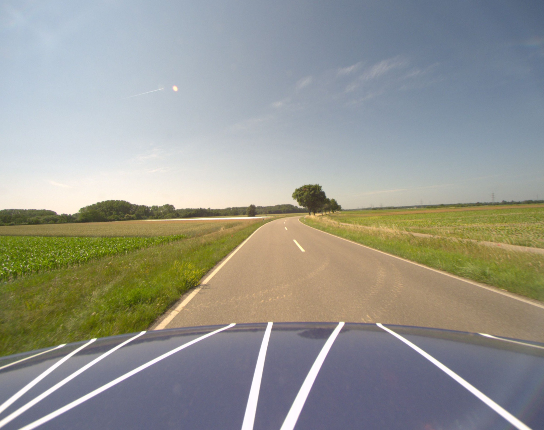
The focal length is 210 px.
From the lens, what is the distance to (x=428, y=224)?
32755 millimetres

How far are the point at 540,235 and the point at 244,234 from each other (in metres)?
23.2

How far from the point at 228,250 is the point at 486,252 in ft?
30.5

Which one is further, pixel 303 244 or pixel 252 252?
pixel 303 244

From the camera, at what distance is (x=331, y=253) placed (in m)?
8.89

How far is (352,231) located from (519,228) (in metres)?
21.4

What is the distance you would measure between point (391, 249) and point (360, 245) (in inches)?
81.6

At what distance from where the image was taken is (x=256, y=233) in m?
18.3

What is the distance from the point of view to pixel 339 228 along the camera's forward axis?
19.0 m

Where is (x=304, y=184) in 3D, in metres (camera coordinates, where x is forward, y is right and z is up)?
(65.67, 10.13, 9.50)

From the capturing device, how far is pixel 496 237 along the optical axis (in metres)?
15.5

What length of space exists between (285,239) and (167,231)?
23203mm

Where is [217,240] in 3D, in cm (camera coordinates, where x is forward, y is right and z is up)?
(1398, -359, -169)

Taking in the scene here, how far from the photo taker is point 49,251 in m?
16.2

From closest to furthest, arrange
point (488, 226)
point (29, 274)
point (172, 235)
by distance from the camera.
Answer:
point (29, 274) → point (172, 235) → point (488, 226)

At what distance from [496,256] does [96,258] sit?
18.0m

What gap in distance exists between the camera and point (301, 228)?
23209mm

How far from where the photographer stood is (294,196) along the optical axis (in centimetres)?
6728

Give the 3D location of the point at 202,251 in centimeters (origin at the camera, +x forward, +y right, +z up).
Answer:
(947, -312, -161)

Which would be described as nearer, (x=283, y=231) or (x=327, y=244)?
(x=327, y=244)

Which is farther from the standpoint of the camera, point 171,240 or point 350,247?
point 171,240

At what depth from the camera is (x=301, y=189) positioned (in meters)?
64.5

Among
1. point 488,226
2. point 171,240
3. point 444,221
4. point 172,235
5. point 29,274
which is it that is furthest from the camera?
point 444,221
